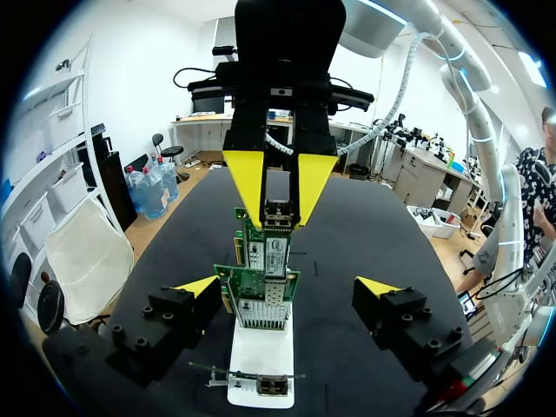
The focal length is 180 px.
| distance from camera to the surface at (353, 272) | 31 cm |
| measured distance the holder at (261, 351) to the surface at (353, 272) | 21 cm |
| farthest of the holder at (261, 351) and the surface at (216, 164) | The surface at (216, 164) |
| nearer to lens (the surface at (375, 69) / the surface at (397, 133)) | The surface at (397, 133) |
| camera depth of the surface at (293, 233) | 39 cm |
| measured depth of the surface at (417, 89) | 194 cm |
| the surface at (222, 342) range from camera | 19 cm |
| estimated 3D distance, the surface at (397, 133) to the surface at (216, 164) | 247 cm |
